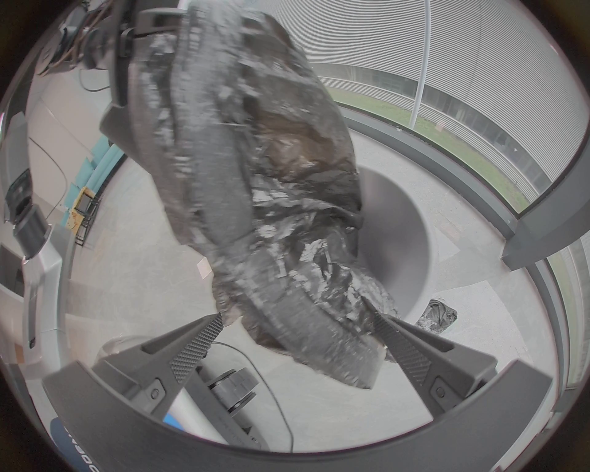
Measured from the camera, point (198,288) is 17.5in away.
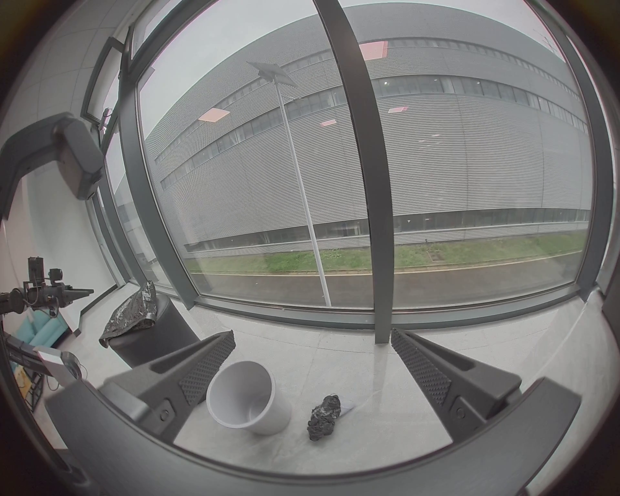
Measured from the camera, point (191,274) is 47.4in away.
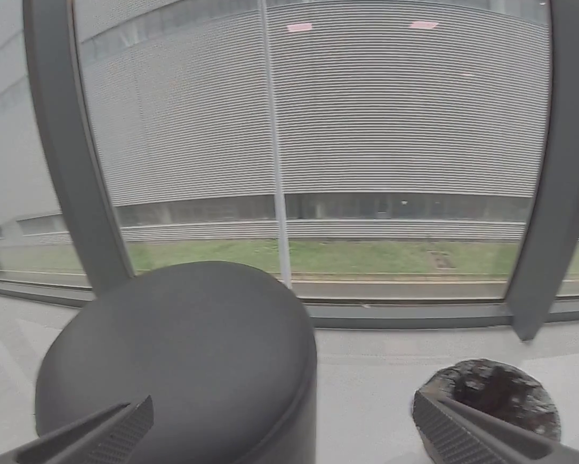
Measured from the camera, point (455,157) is 27.2in away.
